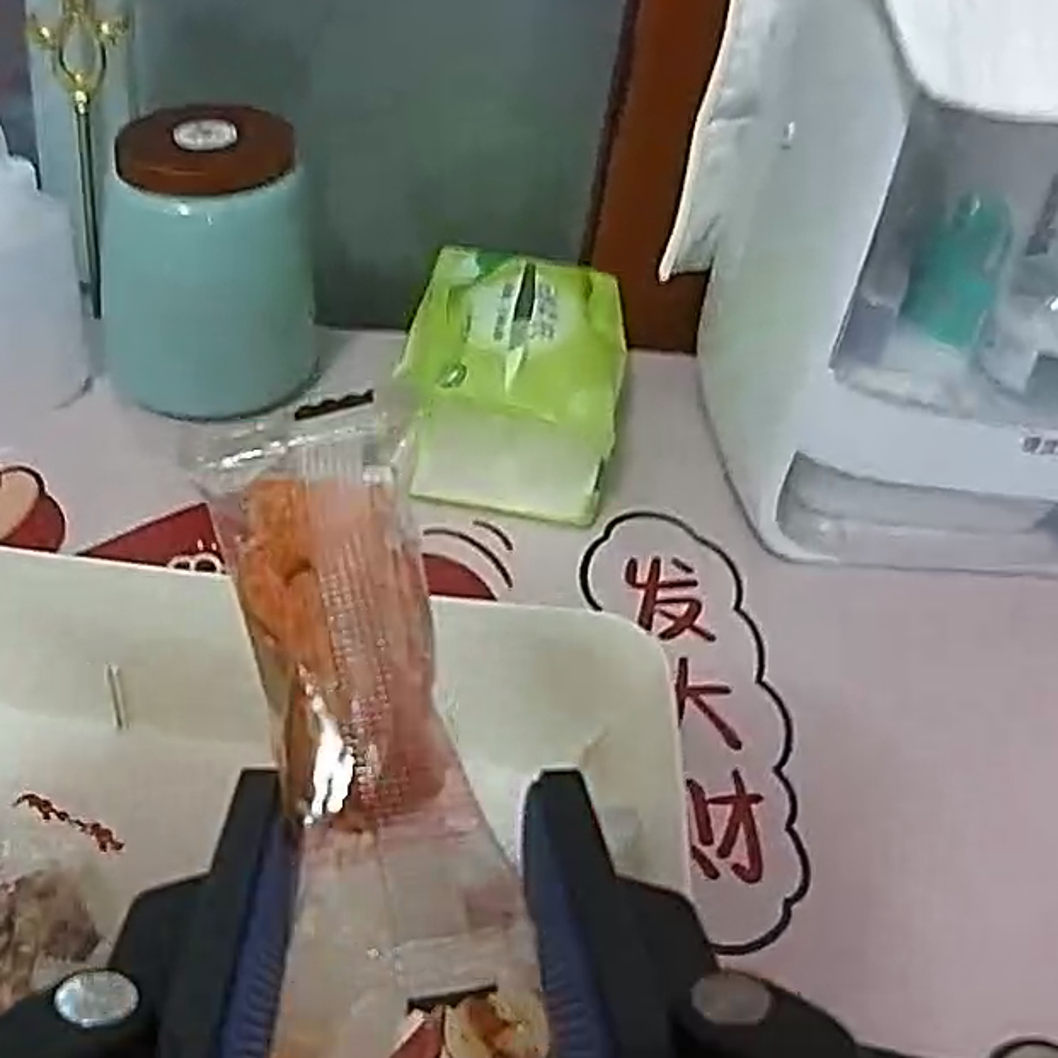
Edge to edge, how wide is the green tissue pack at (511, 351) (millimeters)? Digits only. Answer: 102
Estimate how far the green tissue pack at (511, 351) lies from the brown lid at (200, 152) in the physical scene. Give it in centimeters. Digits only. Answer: 17.0
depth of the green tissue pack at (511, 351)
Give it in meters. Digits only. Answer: 0.458
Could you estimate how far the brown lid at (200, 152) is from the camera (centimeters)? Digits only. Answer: 45.1
